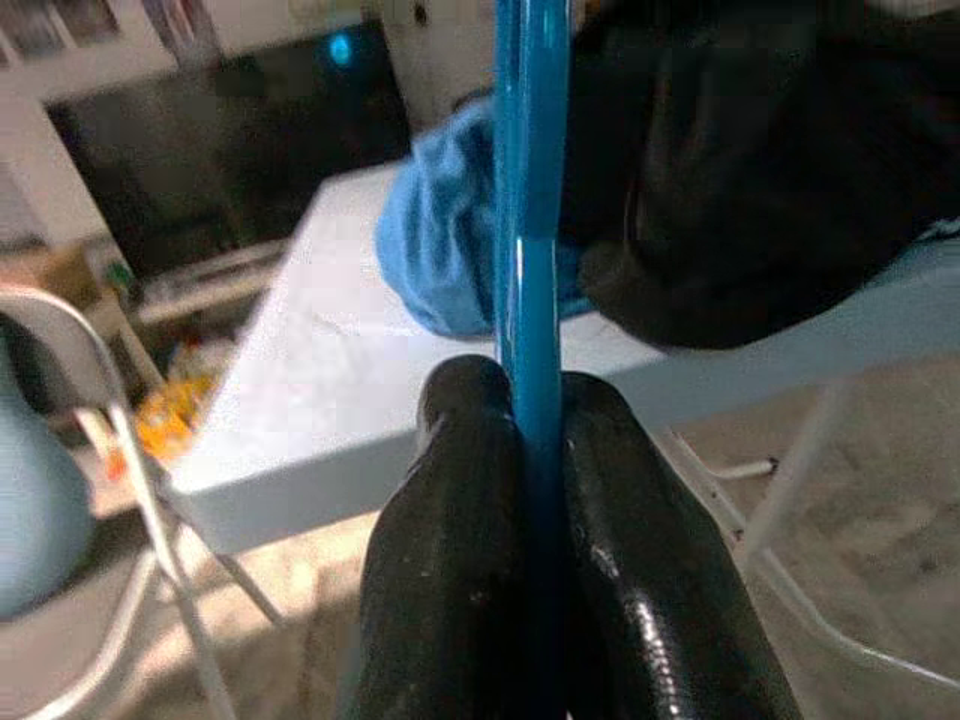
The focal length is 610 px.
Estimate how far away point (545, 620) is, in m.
0.067
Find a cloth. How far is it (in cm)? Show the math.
Position in the image: (435, 228)
Edge pixels: (435, 129), (435, 332)
Span in pixels = 332 - 129 = 203 px
True span ≈ 11.3 cm
Depth = focal length × true span / span in pixels = 610 × 11.3 / 203 = 34.0 cm
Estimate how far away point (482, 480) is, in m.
0.064
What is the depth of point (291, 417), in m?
0.311
